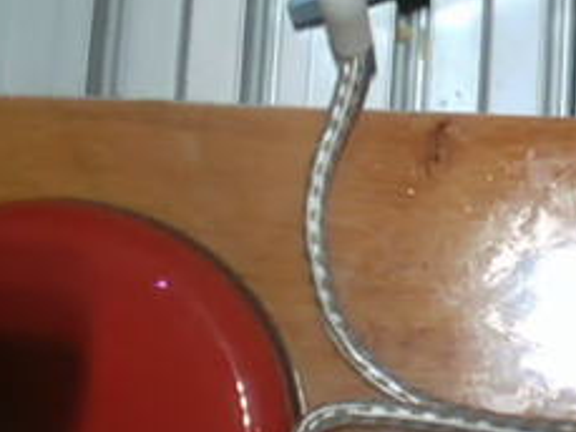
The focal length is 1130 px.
How far is the spot at (x=56, y=89) from me, looking through this camera?
361 mm.
Checking: how far is the spot at (x=293, y=408) from my camera right now?
317 mm.
Give me the depth of the spot at (x=38, y=154).
355 mm.
Tell me the distance between the camera and the spot at (x=360, y=169).
335 mm.
